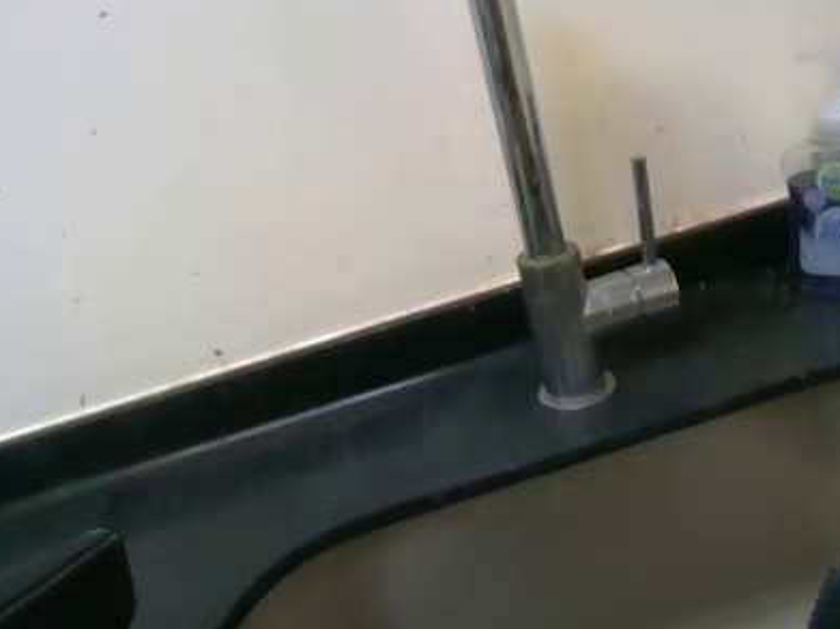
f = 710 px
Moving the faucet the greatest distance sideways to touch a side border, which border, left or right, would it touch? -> left
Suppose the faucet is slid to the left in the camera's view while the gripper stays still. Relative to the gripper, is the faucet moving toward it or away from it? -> toward it
